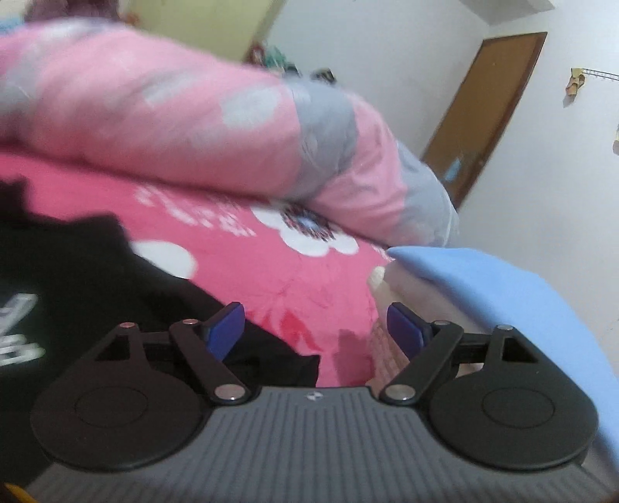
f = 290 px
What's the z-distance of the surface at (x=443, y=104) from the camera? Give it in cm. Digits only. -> 211.4
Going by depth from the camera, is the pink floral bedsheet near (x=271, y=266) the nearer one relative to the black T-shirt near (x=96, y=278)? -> no
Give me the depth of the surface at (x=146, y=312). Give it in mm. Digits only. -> 239
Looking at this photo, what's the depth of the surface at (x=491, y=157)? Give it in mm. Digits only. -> 1494
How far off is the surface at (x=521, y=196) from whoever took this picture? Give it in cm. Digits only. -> 118.9
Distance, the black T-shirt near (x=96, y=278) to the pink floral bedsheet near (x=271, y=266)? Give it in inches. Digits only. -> 9.6
